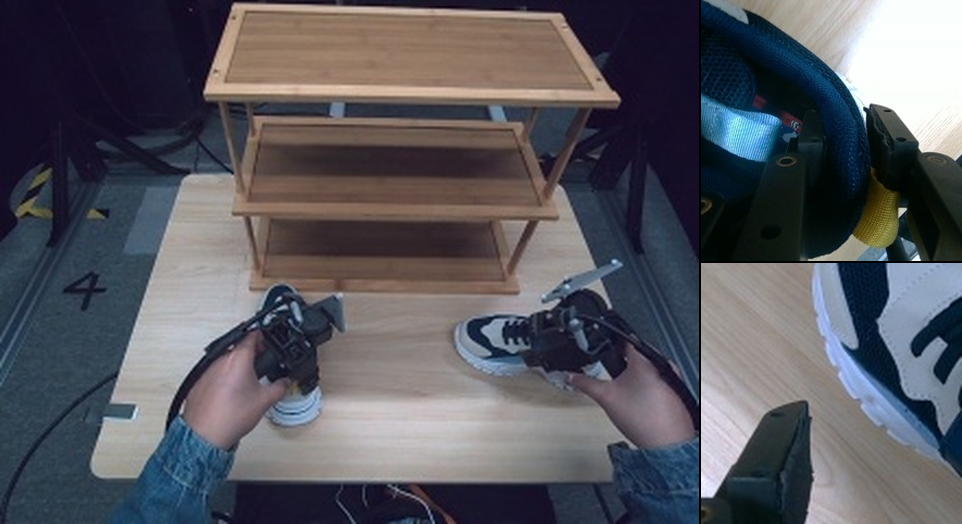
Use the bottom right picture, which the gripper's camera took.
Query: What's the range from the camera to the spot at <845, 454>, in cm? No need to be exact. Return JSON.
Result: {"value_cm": 21}
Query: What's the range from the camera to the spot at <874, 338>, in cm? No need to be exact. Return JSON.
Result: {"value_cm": 17}
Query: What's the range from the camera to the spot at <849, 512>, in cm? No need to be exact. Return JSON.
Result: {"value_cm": 21}
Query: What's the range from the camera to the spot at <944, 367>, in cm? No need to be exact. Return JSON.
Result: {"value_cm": 15}
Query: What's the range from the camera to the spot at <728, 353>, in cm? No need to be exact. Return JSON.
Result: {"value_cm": 22}
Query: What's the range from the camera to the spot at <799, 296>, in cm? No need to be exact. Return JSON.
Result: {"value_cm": 22}
